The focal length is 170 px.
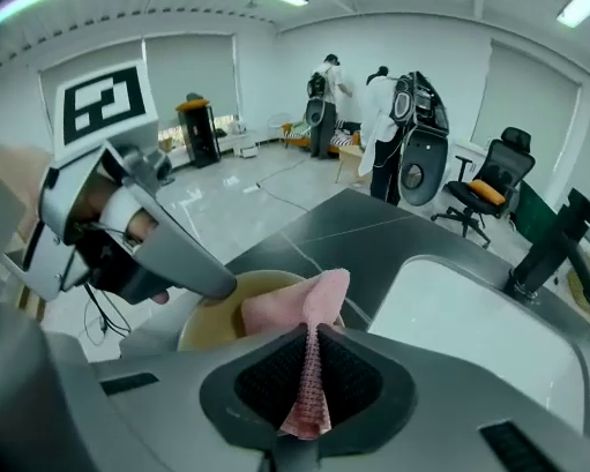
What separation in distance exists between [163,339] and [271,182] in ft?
7.317

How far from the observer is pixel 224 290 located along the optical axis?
127 millimetres

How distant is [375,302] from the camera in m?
0.172

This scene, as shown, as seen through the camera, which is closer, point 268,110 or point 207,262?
point 207,262

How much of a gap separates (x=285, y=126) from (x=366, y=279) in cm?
377.5

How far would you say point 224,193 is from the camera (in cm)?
206.8

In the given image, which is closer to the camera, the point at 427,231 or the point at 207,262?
the point at 207,262

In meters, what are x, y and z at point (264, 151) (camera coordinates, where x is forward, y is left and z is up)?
(3.306, 0.623, 1.690)

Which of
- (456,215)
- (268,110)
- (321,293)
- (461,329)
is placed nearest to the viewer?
(321,293)

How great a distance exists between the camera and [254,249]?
24.3cm

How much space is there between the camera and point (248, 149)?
2.931 metres

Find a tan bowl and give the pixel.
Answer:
(214, 317)

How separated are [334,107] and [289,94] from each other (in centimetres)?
149.0

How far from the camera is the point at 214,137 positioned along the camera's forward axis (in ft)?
8.817

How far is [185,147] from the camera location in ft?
8.884

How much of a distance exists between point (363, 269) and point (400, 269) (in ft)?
0.170

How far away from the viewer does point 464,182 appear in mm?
1254

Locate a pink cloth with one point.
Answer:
[288, 306]

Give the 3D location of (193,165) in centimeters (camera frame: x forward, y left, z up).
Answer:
(290.1, 189.2, 129.2)

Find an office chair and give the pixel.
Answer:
[506, 162]
